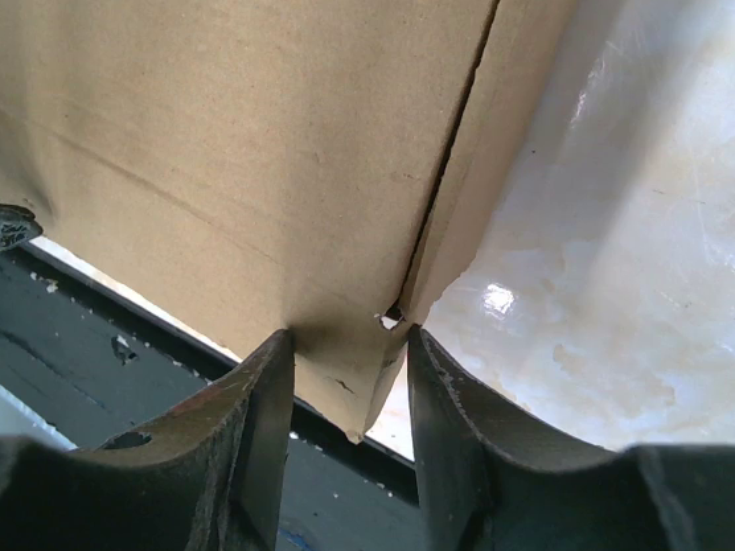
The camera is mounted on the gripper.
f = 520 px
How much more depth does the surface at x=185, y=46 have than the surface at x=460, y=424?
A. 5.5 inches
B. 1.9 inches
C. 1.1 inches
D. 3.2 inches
B. 1.9 inches
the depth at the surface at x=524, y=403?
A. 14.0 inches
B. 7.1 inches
B. 7.1 inches
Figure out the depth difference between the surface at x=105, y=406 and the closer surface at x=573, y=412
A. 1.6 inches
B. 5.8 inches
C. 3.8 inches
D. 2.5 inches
B. 5.8 inches
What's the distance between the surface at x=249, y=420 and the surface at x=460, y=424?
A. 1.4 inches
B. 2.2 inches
A. 1.4 inches
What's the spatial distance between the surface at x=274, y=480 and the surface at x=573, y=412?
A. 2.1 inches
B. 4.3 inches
B. 4.3 inches
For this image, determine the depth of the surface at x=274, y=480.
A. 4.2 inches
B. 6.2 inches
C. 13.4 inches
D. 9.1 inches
A. 4.2 inches
